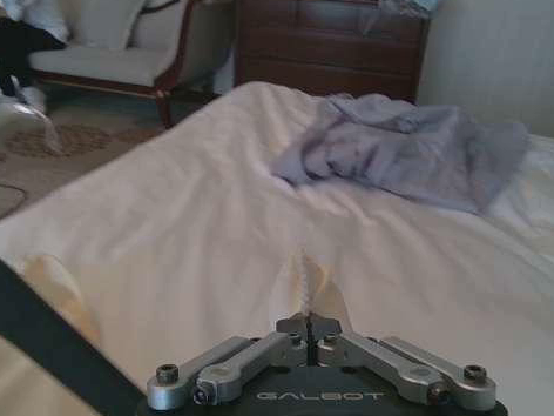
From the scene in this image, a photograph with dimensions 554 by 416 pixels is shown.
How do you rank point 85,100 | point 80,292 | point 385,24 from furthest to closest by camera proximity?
point 85,100 → point 385,24 → point 80,292

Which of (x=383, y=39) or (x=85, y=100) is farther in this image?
(x=85, y=100)

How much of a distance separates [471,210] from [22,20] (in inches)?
123.21

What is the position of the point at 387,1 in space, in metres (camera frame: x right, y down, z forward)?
(0.606, -1.125, 2.519)

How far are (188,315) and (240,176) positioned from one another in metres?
0.404

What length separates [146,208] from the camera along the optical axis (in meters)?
0.709

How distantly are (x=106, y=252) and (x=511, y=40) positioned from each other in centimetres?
303.9

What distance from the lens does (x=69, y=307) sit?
0.468 m

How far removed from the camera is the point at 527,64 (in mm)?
2893

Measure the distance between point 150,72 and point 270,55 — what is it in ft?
2.432

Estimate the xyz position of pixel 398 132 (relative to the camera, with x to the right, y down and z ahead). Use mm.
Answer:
(252, -157, 954)

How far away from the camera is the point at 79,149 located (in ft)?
8.527

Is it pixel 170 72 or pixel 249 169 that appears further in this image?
pixel 170 72

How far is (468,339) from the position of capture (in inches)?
19.51

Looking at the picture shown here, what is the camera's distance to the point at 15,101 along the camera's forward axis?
10.443 feet

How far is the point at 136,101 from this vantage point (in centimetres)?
353.2

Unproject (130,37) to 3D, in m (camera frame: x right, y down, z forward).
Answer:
(-1.044, -1.223, 3.320)

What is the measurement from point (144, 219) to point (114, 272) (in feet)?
0.442

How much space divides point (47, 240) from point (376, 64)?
2.437m

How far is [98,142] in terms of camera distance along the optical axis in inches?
106.88

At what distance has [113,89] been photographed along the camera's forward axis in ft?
9.672

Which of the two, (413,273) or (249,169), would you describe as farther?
(249,169)

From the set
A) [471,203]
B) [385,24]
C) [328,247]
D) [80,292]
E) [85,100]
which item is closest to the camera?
[80,292]
